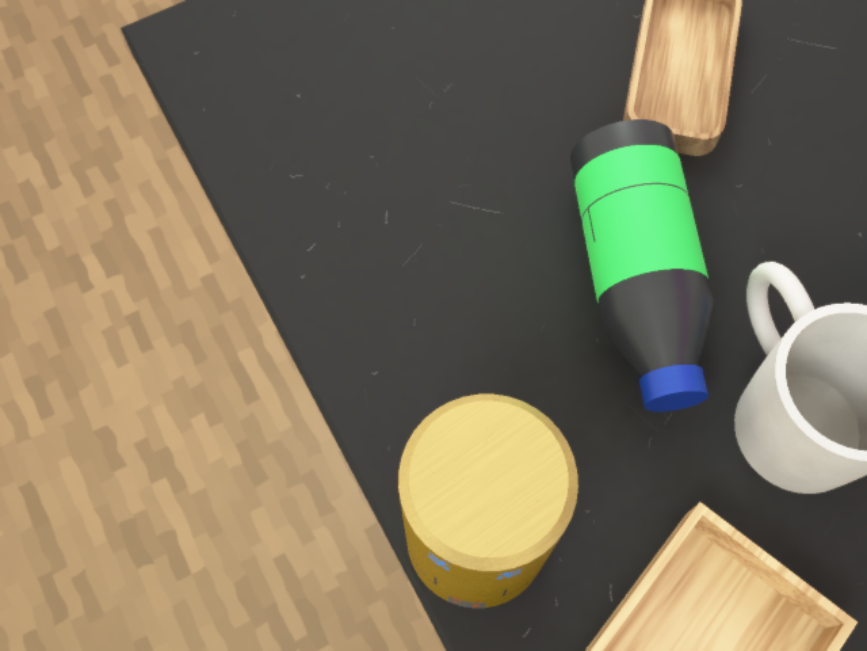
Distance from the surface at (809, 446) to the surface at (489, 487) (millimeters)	152
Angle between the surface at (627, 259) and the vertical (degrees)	57
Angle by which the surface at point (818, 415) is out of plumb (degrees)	90
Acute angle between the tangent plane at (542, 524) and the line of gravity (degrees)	90
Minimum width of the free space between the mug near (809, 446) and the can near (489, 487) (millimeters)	101
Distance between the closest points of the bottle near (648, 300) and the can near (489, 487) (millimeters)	65
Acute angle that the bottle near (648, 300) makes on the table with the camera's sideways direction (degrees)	83
